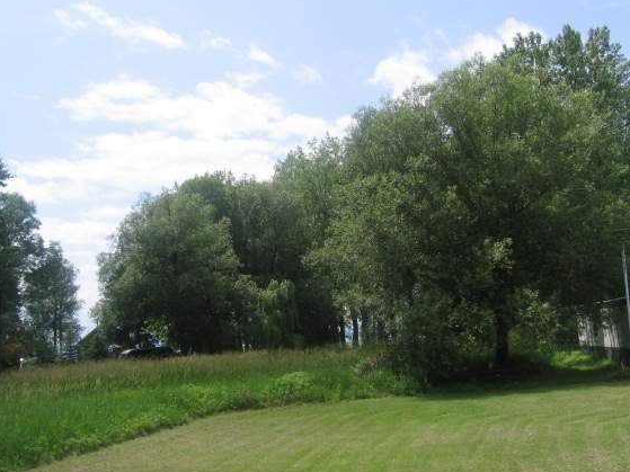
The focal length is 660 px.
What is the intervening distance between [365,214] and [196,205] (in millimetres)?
24391

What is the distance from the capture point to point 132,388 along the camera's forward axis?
20638mm

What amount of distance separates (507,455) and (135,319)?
37.4 m

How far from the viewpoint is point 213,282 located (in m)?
43.1

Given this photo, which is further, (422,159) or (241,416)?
(422,159)

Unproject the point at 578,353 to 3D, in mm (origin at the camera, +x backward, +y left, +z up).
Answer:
(-31919, -12618, -5607)

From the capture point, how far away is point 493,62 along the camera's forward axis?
27.0 m

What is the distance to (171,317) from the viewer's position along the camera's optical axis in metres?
43.8

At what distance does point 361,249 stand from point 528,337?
627 centimetres

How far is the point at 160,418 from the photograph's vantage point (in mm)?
16039

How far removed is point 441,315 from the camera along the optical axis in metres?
21.9

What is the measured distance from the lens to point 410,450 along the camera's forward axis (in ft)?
34.4

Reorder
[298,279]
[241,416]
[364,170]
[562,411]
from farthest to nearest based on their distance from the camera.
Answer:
[298,279], [364,170], [241,416], [562,411]

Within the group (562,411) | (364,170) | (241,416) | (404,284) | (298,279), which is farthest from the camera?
(298,279)

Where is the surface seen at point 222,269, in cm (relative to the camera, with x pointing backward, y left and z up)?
(-4472, 626, -229)

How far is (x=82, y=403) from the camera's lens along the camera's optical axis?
629 inches

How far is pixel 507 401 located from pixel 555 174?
10029 mm

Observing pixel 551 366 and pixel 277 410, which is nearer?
pixel 277 410

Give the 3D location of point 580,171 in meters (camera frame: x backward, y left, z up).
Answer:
(-23.97, -9.60, 2.32)

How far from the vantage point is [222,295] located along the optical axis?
141ft

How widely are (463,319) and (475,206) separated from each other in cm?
450

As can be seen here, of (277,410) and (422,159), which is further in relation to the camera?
(422,159)

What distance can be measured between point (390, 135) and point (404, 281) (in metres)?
6.38
